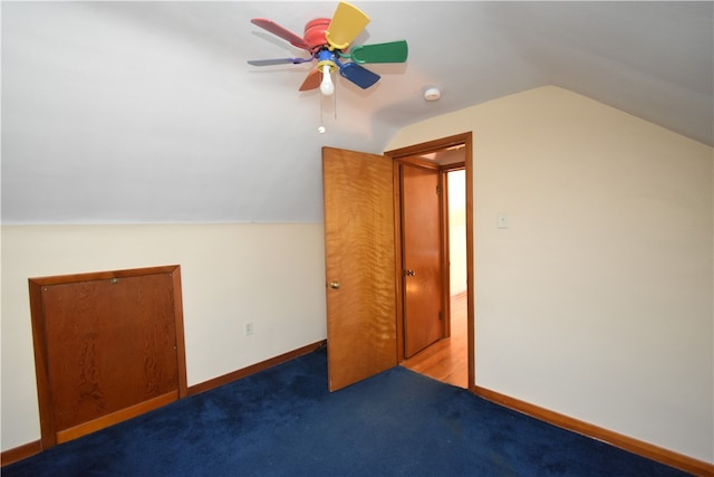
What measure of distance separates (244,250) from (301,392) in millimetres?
1309

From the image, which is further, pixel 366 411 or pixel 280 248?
pixel 280 248

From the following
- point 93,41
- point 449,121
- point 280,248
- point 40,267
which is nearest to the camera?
point 93,41

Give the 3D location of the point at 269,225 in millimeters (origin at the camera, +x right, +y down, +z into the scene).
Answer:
(-849, -130, 2904)

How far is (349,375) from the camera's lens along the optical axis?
2.52 meters

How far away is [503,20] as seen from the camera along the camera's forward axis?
125cm

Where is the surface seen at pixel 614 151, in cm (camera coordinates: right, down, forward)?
(152, -52, 178)

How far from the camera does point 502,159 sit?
2.20 meters

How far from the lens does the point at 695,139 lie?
5.07 ft

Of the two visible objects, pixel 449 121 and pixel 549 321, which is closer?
pixel 549 321

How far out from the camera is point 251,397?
2385 millimetres

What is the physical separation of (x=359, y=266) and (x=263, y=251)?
97 centimetres

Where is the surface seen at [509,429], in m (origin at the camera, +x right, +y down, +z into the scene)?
(1.00, 1.25, 1.97)

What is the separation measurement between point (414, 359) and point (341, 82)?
8.47ft

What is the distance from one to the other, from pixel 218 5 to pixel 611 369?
2.79 m

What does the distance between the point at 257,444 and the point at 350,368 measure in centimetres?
89

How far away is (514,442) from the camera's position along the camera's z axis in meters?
1.85

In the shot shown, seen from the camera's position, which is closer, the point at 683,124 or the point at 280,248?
the point at 683,124

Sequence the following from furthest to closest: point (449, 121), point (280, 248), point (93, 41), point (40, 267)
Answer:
point (280, 248) > point (449, 121) > point (40, 267) > point (93, 41)

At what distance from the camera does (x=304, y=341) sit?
321cm

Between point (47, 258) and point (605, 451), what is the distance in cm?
355

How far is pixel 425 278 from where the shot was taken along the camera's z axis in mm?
3258

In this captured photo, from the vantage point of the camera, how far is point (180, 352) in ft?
7.75
